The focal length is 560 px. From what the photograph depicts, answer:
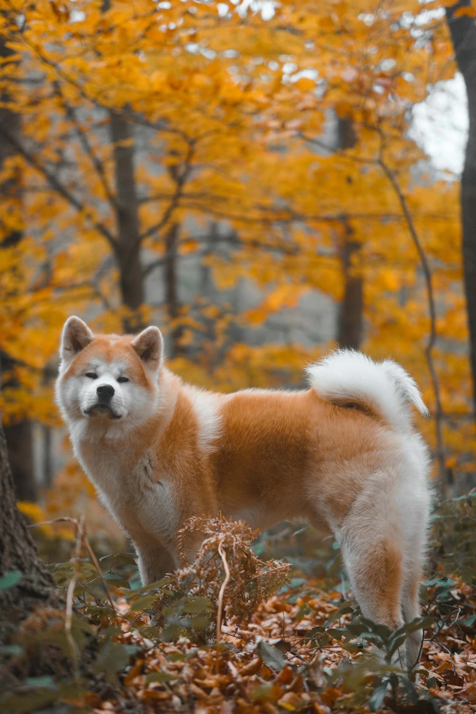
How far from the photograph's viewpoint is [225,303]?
11.5 metres

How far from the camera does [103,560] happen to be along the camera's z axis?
2.85 metres

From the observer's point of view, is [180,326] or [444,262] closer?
[444,262]

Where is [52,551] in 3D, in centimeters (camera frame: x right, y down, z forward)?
(-249, 260, 743)

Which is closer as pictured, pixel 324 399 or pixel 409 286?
pixel 324 399

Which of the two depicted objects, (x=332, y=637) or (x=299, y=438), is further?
(x=299, y=438)

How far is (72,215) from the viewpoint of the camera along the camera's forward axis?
11.9 meters

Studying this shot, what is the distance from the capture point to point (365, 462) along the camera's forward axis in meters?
3.09

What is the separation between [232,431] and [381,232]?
5.46 m

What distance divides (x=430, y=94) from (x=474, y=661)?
462 cm

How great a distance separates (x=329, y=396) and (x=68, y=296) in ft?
19.4

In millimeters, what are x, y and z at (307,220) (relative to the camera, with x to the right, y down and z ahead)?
(994, -1947, 7906)

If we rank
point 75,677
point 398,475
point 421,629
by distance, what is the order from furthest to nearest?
1. point 398,475
2. point 421,629
3. point 75,677

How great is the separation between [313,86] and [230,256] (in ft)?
18.2

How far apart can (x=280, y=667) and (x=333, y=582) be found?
97.0 inches

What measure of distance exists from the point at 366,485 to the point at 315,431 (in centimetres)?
42

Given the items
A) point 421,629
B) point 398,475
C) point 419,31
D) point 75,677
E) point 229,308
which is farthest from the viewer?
point 229,308

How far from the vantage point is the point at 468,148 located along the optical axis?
4766 millimetres

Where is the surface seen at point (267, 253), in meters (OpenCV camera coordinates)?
(0.52, -1.85, 9.93)

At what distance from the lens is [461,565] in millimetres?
3400

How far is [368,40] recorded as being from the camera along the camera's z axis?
4777 mm

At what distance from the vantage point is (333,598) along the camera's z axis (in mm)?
3891

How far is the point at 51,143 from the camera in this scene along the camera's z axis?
26.0 feet
